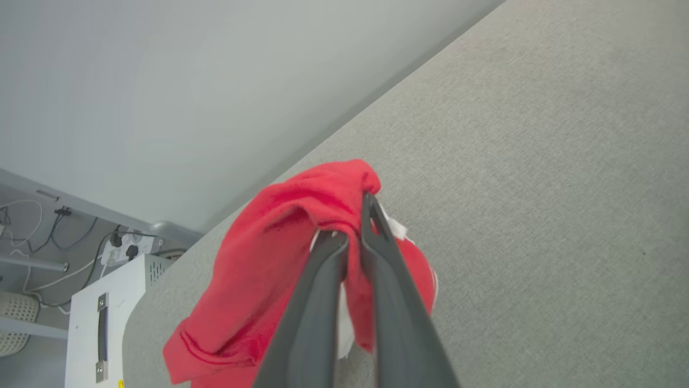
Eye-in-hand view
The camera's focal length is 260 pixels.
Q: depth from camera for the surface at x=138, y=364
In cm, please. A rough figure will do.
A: 34 cm
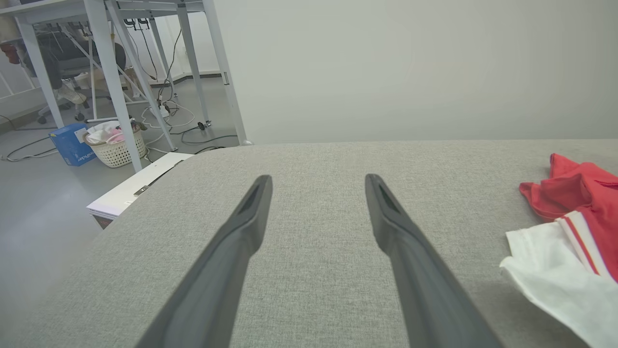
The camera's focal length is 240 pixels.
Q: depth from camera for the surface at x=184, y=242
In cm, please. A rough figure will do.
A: 27 cm
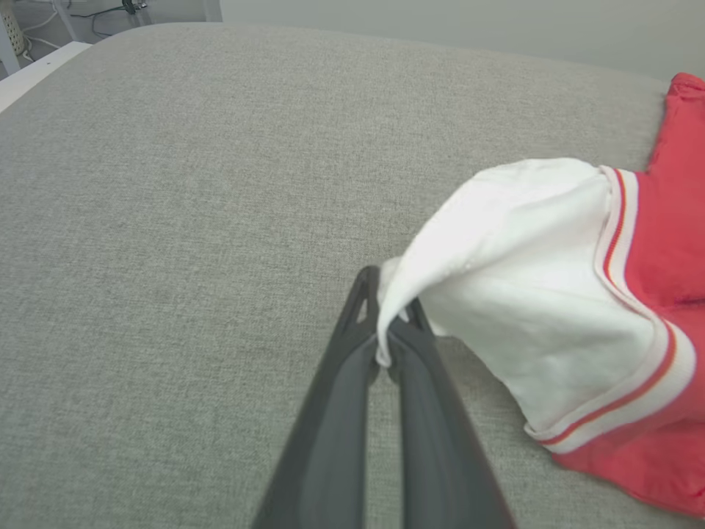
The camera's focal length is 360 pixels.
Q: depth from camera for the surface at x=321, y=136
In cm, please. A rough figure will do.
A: 24 cm
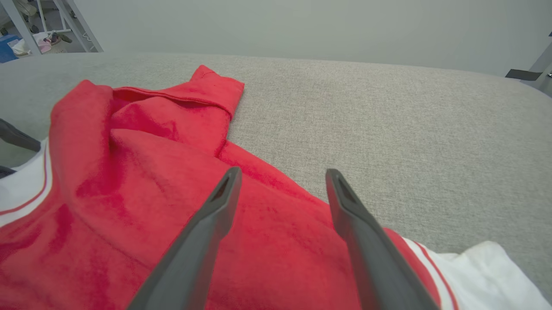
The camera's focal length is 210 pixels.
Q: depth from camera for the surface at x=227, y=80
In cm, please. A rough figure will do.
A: 24 cm
